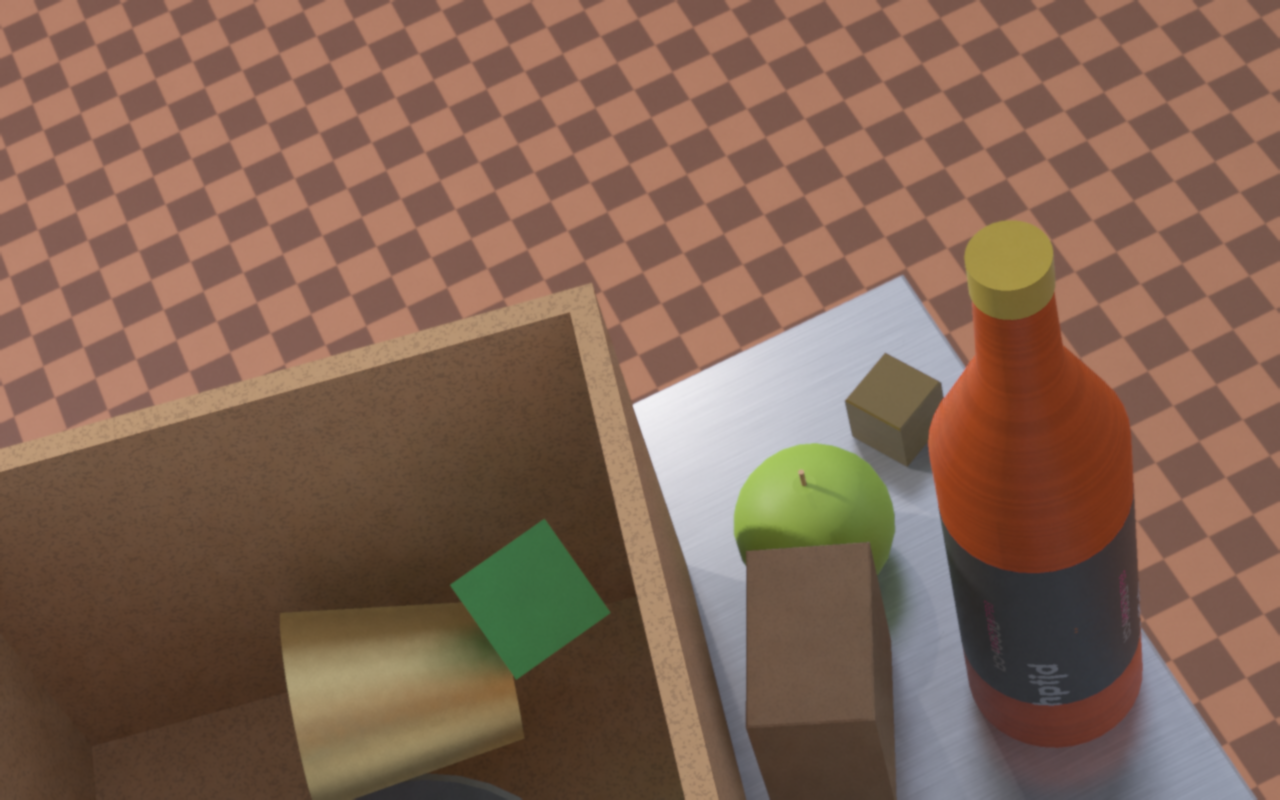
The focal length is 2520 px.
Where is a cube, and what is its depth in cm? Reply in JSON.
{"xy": [894, 409], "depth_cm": 115.7}
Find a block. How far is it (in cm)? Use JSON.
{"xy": [530, 599], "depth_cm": 99.8}
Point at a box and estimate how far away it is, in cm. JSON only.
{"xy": [819, 674], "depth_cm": 102.4}
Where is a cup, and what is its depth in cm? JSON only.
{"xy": [392, 694], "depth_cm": 102.9}
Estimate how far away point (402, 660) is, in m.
1.034
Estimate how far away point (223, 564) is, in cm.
107.5
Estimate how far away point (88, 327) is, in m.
2.416
